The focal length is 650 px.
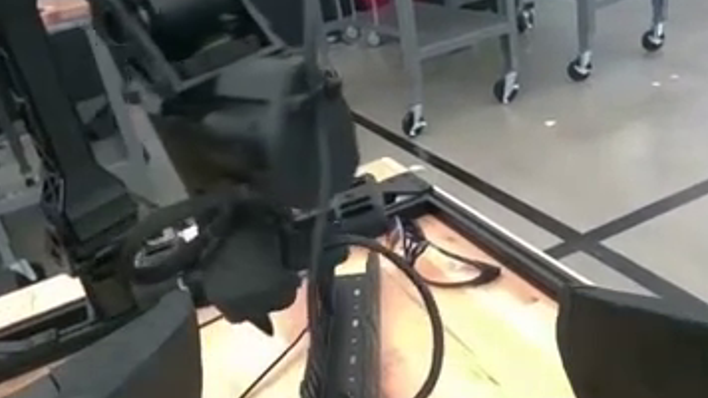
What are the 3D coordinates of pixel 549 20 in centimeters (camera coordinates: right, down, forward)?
(129.9, -118.5, 434.9)

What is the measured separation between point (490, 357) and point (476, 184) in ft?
7.04

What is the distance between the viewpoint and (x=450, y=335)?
1.875 ft

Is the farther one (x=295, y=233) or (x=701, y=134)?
(x=701, y=134)

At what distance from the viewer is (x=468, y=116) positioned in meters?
3.26

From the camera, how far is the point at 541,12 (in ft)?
15.01

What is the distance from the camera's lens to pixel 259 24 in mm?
369

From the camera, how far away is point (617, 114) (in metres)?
2.97

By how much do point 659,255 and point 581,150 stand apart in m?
0.81

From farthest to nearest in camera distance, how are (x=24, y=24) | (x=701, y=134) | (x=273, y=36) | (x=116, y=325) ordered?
1. (x=701, y=134)
2. (x=116, y=325)
3. (x=24, y=24)
4. (x=273, y=36)

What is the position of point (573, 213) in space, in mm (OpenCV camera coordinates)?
(775, 53, 2319)

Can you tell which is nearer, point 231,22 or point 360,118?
point 231,22

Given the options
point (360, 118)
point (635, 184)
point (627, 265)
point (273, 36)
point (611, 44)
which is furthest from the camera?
point (611, 44)

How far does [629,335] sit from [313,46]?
10.52 inches

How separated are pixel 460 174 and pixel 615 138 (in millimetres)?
679

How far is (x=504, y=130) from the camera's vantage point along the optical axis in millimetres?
3044

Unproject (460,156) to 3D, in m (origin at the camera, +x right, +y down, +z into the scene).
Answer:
(0.470, -0.190, 2.896)

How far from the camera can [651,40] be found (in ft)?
11.70

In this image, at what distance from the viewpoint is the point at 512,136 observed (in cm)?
298.2

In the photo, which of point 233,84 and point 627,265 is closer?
point 233,84

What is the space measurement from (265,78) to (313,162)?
4.9cm

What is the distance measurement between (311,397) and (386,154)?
2583 millimetres

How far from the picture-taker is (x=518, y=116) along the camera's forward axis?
314.7 cm
